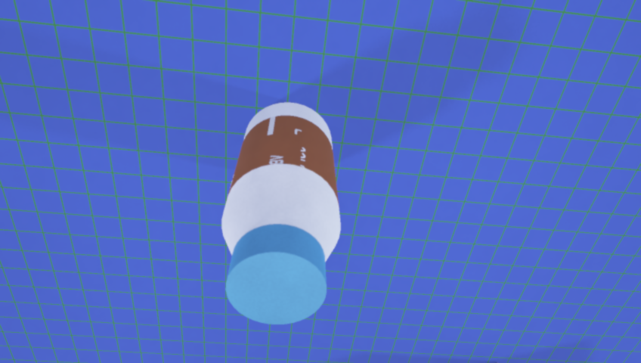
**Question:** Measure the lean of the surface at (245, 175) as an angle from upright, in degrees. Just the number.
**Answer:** 1

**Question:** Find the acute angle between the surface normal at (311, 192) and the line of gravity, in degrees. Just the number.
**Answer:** 67

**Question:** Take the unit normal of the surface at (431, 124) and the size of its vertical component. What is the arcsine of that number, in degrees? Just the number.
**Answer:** 90

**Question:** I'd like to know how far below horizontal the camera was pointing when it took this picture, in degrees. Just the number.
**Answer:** 58

